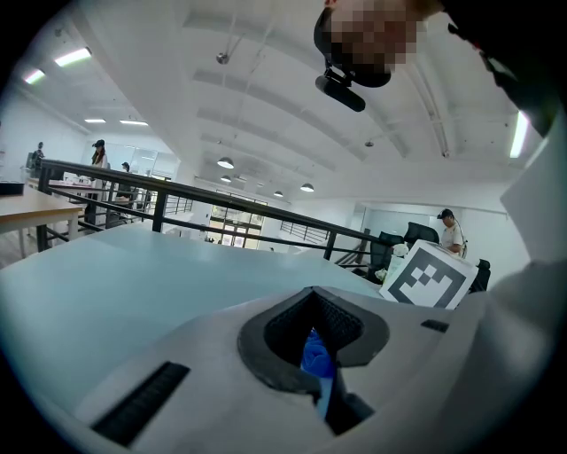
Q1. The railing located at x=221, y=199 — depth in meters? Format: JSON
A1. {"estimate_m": 0.80}

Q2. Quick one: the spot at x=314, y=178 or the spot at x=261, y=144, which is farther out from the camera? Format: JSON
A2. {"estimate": "spot at x=314, y=178"}

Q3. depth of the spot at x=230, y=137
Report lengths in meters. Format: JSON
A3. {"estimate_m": 4.55}

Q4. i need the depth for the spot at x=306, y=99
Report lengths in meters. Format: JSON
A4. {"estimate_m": 2.55}

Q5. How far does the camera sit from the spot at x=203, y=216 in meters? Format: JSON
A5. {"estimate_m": 6.40}

